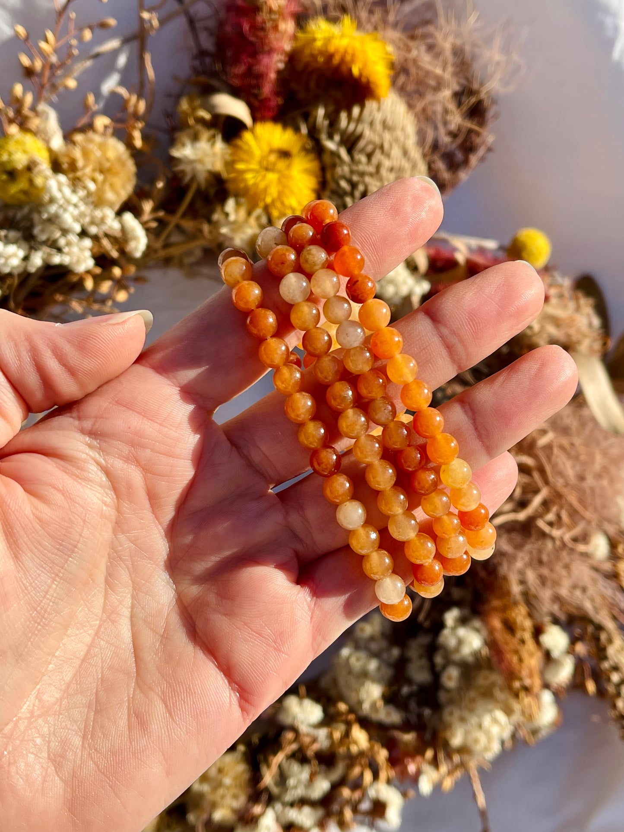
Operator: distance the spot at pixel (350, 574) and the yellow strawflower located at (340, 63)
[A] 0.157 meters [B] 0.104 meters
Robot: [A]
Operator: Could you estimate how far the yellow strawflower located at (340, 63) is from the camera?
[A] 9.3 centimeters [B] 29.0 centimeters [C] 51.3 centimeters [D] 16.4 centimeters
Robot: [B]
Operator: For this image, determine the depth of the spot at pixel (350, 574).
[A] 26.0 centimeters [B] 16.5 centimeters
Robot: [A]
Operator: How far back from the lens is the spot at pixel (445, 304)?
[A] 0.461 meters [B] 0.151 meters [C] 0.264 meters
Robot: [C]
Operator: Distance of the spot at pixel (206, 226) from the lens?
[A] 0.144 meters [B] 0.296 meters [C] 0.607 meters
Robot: [B]
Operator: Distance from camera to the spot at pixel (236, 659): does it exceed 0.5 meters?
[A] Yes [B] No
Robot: [B]
